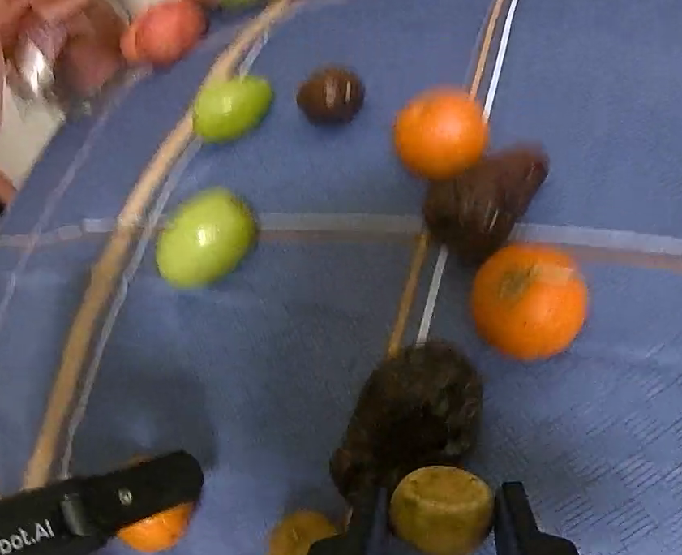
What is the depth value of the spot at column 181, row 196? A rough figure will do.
30 centimetres.
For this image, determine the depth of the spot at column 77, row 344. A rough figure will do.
28 centimetres.
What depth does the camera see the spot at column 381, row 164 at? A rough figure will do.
22 centimetres.
